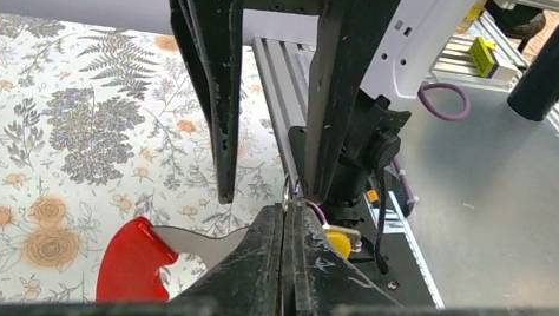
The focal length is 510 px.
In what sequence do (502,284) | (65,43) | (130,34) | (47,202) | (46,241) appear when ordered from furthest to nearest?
(130,34) → (65,43) → (502,284) → (47,202) → (46,241)

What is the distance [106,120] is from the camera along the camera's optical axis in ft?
1.89

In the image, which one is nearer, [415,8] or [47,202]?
[415,8]

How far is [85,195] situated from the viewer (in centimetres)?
49.5

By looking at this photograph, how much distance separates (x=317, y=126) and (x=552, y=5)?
1.42 m

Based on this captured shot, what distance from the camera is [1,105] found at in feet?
1.80

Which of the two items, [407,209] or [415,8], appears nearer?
[415,8]

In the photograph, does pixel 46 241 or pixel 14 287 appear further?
pixel 46 241

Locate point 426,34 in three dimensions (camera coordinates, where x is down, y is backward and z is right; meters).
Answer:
(-0.107, -0.433, 0.127)

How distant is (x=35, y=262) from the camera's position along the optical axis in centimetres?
43.1

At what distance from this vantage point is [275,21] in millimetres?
785

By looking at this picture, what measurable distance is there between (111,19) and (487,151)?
0.58 meters

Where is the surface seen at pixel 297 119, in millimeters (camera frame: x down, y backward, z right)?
(-50, -668, 25)

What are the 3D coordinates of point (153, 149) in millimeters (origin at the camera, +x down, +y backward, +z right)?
(-10, -562, -137)

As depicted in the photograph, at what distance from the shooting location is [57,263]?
0.44 meters

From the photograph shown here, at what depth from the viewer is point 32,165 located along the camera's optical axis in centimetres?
50.3

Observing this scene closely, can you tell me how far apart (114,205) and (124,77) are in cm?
20.8

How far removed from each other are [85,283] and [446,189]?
0.44 metres

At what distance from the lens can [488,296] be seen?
53.1 centimetres

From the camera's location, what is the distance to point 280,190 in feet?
1.87

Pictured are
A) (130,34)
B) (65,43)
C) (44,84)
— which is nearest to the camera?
(44,84)

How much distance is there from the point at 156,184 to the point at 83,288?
5.32 inches

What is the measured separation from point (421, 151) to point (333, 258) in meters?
0.62
